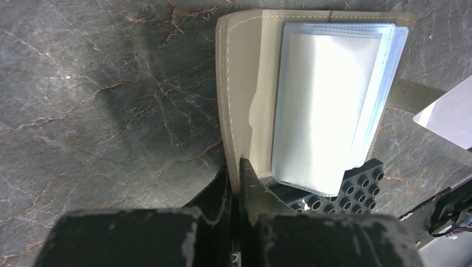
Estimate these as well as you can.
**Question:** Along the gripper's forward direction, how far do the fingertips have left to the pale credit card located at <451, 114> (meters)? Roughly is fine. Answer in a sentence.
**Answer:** Along the gripper's pointing direction, the pale credit card located at <451, 114> lies ahead of the fingertips by 0.01 meters.

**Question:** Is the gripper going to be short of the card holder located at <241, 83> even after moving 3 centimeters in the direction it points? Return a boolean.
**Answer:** false

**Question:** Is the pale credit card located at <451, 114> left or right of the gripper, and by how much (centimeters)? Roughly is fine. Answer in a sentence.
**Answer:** Centering the tool tip on the pale credit card located at <451, 114> calls for a sideways translation of 12 centimeters right.

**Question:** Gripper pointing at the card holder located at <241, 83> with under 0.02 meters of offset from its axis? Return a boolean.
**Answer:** false

